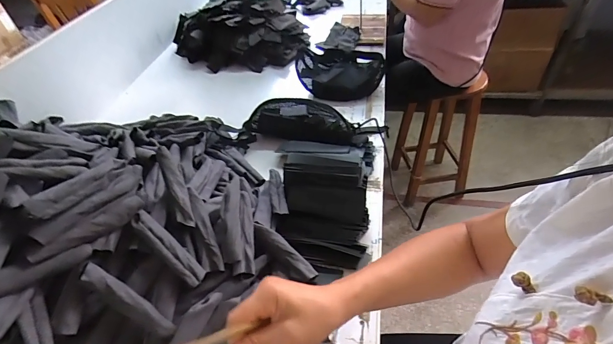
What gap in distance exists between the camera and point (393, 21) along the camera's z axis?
1965 mm

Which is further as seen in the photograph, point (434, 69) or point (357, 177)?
point (434, 69)

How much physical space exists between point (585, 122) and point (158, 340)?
2.514 meters

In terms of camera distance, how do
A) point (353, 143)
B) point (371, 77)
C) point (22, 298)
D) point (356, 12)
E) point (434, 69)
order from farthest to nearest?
1. point (356, 12)
2. point (434, 69)
3. point (371, 77)
4. point (353, 143)
5. point (22, 298)

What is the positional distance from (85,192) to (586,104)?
2.447 meters

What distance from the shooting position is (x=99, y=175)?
50.5 centimetres

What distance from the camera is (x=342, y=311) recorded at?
346mm

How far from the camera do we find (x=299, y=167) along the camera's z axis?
702 mm

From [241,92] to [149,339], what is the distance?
3.254 ft

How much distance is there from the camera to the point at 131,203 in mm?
513

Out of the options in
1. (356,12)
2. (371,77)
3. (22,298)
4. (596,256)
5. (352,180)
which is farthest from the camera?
(356,12)

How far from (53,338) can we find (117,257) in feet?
0.390

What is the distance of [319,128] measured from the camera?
0.859m

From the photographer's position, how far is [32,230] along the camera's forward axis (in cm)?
44.1

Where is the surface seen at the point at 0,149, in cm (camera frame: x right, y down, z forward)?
(-42.0, -3.2, 46.5)

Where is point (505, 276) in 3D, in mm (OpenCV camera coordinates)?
(187, 99, 318)

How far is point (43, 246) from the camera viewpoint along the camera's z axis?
44.0cm

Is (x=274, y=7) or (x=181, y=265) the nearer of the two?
(x=181, y=265)

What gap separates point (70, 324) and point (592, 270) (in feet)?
1.864

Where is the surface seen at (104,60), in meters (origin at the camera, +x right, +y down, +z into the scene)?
(-0.733, -0.406, 1.230)

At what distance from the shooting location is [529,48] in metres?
1.725

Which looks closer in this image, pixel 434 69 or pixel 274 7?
pixel 434 69

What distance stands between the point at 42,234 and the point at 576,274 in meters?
0.577
